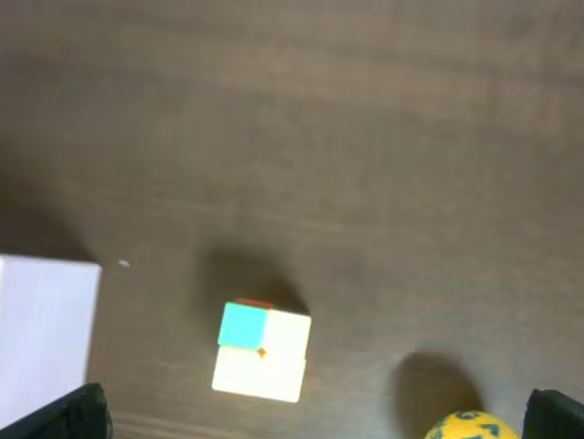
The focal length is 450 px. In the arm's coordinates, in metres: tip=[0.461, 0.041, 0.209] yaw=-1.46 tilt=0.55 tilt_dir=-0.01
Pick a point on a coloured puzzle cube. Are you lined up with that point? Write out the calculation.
Coloured puzzle cube: pixel (264, 330)
Spot straight below the gripper: (303, 338)
Offset right in the image ≈ -0.023 m
Offset up in the image ≈ 0.005 m
Image right, in the arm's axes = (cos(yaw), sin(yaw)) = (cos(-1.46), sin(-1.46)) = (0.111, -0.994)
Image up, in the arm's axes = (-sin(yaw), cos(yaw)) = (0.994, 0.111)
Move = offset right · image right + offset up · image up = -0.023 · (0.111, -0.994) + 0.005 · (0.994, 0.111) = (0.002, 0.023) m
Goal = tip + move = (0.461, 0.041) + (0.002, 0.023) = (0.463, 0.064) m
Distance to move = √(0.002² + 0.023²) = 0.023 m
Lined up (within 0.02 m)? 0.023 ≥ 0.02, so no
